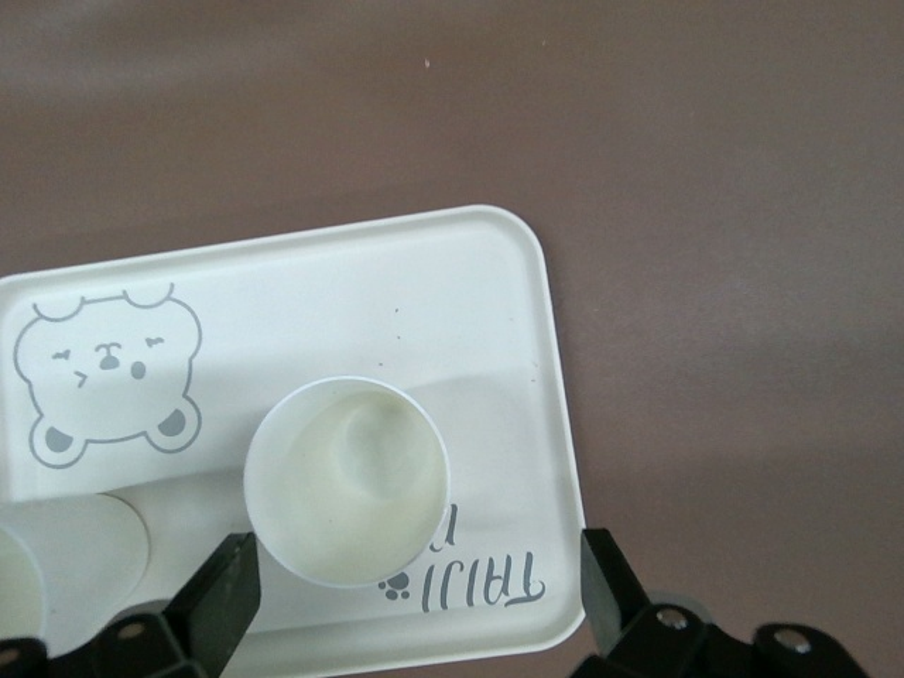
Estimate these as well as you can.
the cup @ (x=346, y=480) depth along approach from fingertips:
4.6 inches.
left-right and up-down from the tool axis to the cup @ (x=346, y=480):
1.7 inches left / 1.0 inches down.
